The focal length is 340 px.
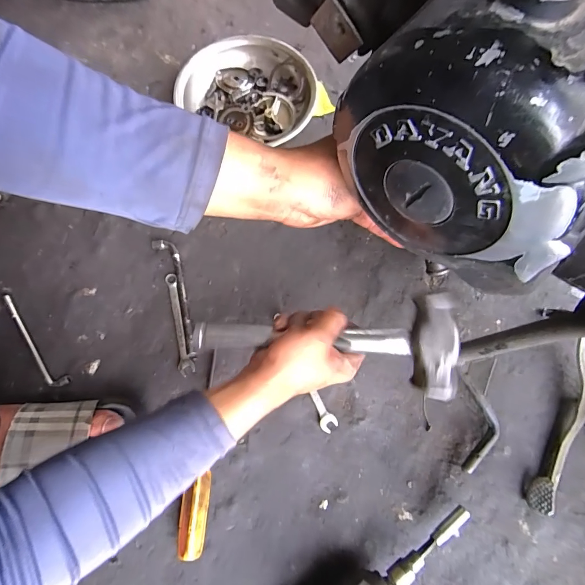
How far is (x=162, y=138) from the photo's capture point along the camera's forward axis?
216 millimetres

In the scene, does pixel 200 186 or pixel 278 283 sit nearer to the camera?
pixel 200 186

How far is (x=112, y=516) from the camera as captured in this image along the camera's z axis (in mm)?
241

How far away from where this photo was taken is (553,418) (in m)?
0.435

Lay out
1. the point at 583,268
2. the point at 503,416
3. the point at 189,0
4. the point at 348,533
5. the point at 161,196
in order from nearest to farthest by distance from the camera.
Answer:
the point at 583,268, the point at 161,196, the point at 348,533, the point at 503,416, the point at 189,0

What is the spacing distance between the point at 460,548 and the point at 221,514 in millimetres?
277

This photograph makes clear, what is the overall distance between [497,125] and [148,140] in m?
0.189

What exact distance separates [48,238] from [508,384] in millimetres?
655

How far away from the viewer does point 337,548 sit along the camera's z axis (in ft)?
1.224

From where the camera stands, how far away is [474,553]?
38.6 centimetres

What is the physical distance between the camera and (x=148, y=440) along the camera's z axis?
27.0cm

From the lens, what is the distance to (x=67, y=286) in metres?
0.472

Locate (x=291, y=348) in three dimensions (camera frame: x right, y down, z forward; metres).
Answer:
(-0.002, 0.052, 0.310)

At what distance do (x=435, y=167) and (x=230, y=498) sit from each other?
15.88 inches

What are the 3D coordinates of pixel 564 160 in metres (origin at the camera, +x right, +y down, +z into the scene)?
(0.094, -0.045, 0.121)

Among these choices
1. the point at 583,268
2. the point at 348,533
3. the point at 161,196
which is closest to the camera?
the point at 583,268

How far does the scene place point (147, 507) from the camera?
25.7cm

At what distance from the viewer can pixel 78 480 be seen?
0.249 m

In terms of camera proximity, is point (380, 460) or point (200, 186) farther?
point (380, 460)

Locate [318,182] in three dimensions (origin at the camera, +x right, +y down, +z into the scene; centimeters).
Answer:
(1.8, -7.6, 24.0)

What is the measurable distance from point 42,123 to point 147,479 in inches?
9.86

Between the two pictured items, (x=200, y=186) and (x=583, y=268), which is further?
(x=200, y=186)

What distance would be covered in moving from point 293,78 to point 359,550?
0.665 meters
